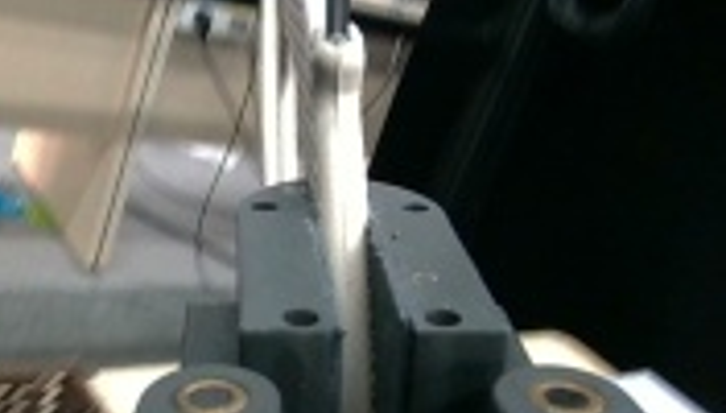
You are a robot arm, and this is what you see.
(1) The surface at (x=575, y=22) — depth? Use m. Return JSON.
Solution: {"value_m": 1.534}
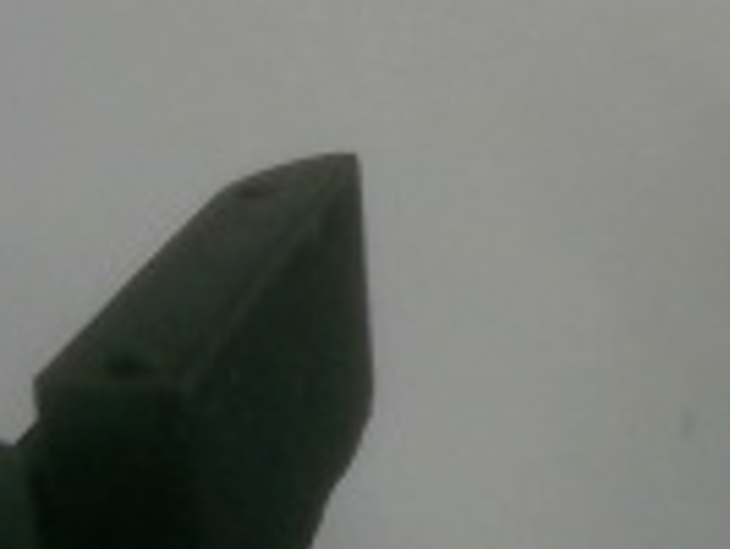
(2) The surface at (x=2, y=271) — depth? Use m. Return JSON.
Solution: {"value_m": 0.220}
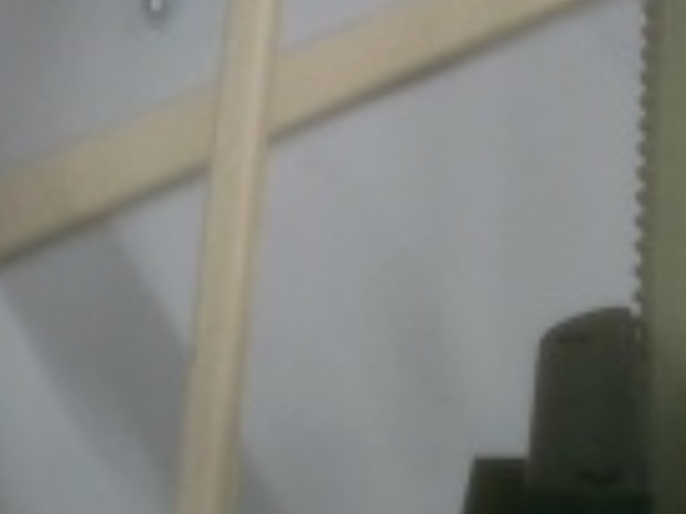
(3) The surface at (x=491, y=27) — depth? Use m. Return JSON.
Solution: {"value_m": 0.180}
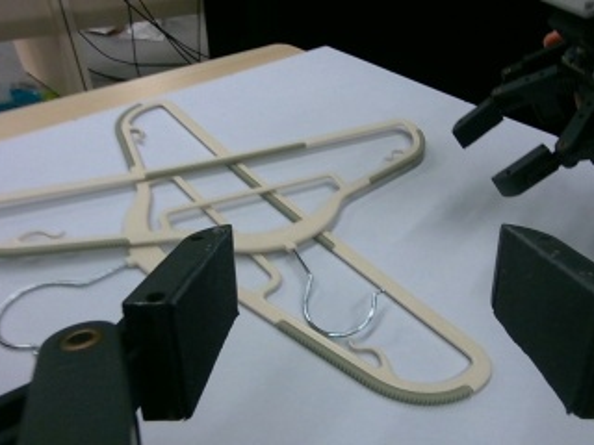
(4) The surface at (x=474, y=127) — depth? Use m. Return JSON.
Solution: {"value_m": 0.315}
